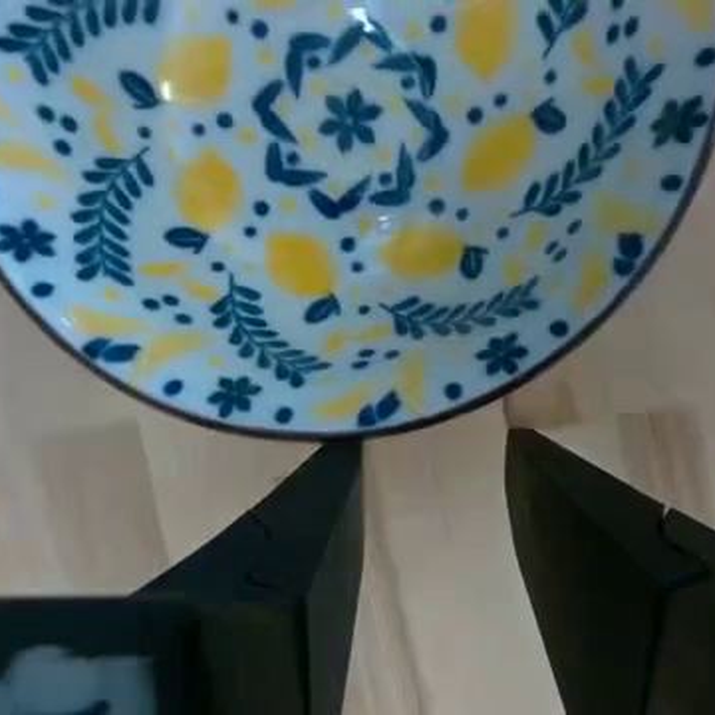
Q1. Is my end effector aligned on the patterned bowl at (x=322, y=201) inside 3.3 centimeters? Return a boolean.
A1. False

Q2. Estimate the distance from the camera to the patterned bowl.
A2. 14.0 centimeters

